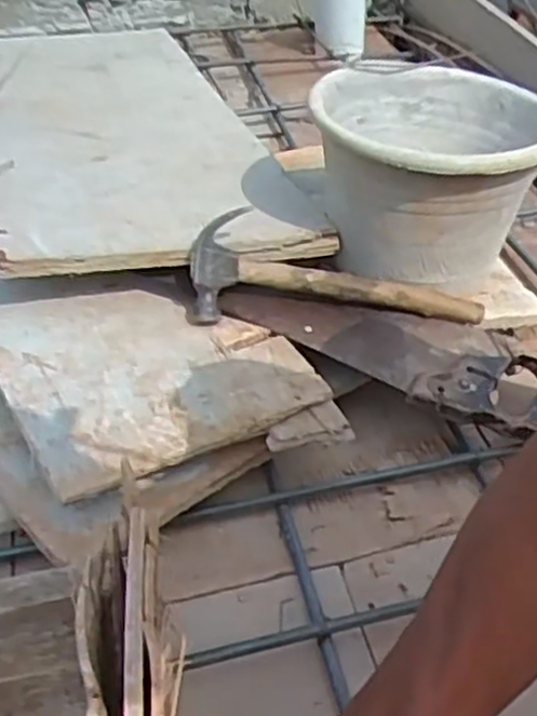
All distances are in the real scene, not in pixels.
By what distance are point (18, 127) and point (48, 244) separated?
1.000 ft

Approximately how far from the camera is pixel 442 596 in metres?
0.33

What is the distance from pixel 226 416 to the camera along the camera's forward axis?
0.59m

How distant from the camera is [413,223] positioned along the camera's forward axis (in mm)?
675

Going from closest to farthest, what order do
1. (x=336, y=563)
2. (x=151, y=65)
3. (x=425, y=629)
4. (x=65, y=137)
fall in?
(x=425, y=629) → (x=336, y=563) → (x=65, y=137) → (x=151, y=65)

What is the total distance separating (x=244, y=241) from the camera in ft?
2.31

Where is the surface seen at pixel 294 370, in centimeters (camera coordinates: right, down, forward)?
(2.1, 1.1, 64.2)

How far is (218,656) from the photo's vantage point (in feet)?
1.73

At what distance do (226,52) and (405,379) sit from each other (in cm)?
100.9

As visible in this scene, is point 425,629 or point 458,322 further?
point 458,322

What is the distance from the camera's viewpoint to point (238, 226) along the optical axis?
71.4 centimetres

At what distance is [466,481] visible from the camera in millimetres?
671

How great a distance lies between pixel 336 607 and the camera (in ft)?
1.90

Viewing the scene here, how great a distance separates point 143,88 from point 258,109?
10.73 inches

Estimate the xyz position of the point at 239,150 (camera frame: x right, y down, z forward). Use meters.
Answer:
(-0.033, -0.236, 0.906)

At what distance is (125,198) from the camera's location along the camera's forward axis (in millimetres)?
754

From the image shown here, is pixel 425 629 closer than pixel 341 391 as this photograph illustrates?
Yes

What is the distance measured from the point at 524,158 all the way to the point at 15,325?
44.9 cm

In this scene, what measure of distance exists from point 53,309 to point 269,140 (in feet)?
2.00

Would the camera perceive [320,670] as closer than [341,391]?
Yes

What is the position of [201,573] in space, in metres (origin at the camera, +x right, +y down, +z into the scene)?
(-0.051, 0.166, 0.604)

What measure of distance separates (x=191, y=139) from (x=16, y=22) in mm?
754

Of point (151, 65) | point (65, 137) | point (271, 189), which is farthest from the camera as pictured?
point (151, 65)
